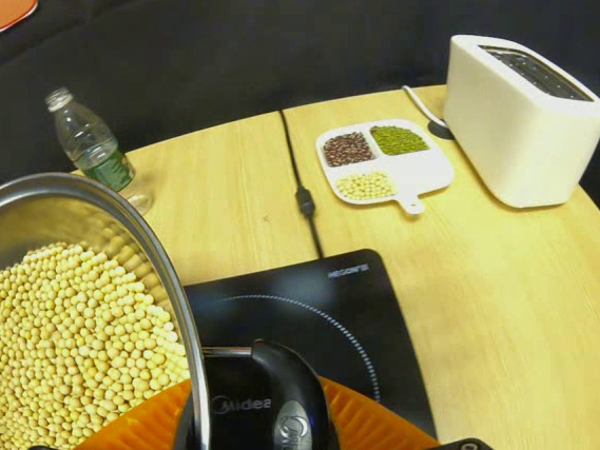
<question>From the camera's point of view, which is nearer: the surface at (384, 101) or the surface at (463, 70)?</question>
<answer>the surface at (463, 70)</answer>
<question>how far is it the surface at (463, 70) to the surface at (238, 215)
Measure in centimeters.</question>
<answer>35.2 centimeters</answer>
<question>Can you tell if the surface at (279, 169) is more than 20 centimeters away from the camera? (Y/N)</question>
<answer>Y</answer>
